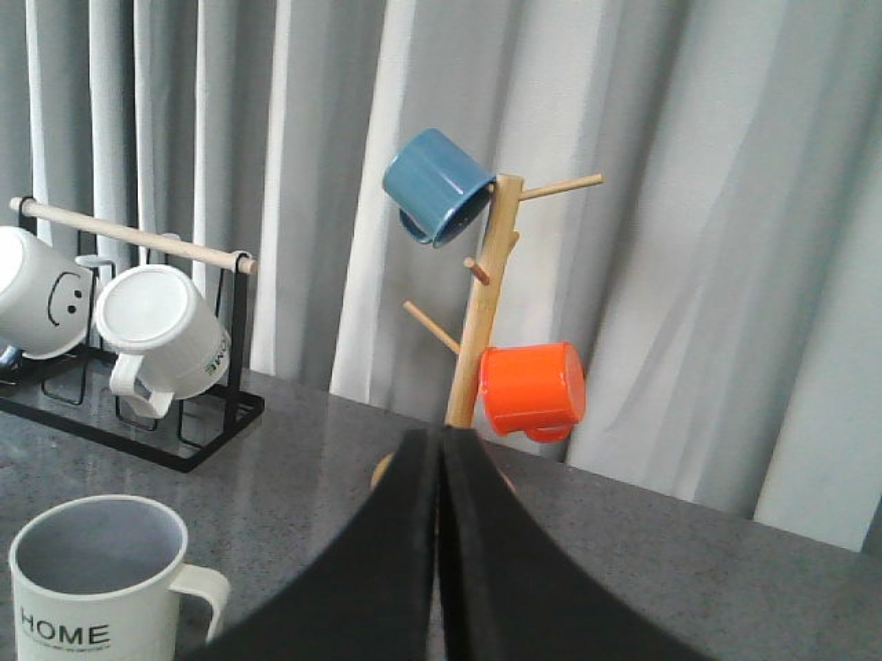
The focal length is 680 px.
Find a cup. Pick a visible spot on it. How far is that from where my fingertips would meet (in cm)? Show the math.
Where the fingertips would meet: at (453, 500), depth ≈ 11.7 cm
Cup: at (438, 189), depth ≈ 51.7 cm
Ahead = object depth - fingertip depth = 51.7 - 11.7 = 40.0 cm
Right of the fingertips ≈ -0.1 cm
Down from the fingertips ≈ -12.7 cm
Straight-line distance = sqrt(ahead^2 + right^2 + down^2) = sqrt(40.0^2 + (-0.1)^2 + (-12.7)^2) = 42.0 cm
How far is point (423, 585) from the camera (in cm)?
7.1
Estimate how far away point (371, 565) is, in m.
0.073
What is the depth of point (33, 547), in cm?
35.1
